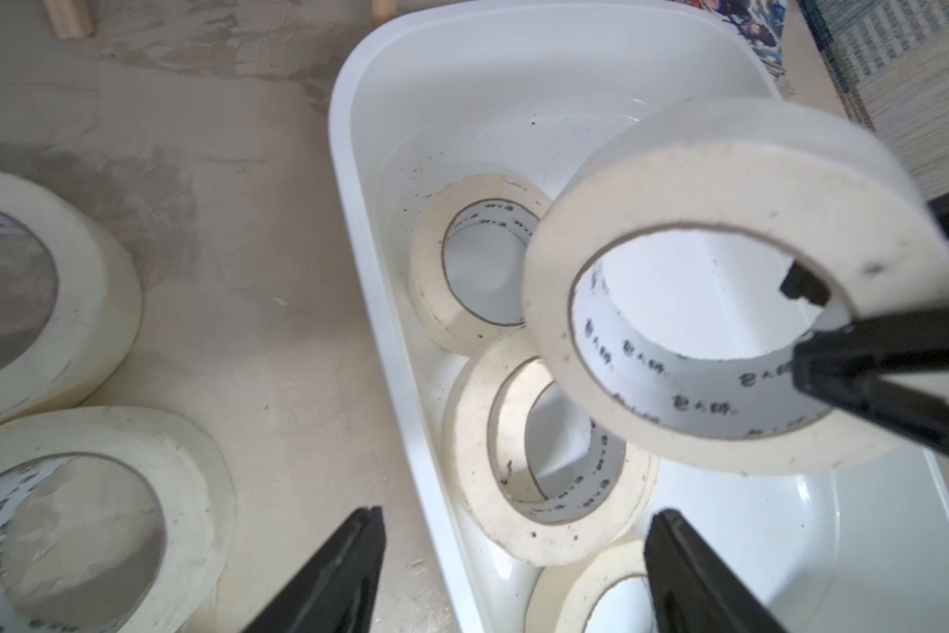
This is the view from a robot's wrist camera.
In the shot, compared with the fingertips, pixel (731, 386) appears higher.
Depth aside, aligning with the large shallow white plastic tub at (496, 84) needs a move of 17 millimetres left and 90 millimetres up.
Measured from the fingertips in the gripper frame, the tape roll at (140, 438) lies 177 millimetres left, 48 millimetres down and 76 millimetres forward.
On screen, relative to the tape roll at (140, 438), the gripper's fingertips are lower.
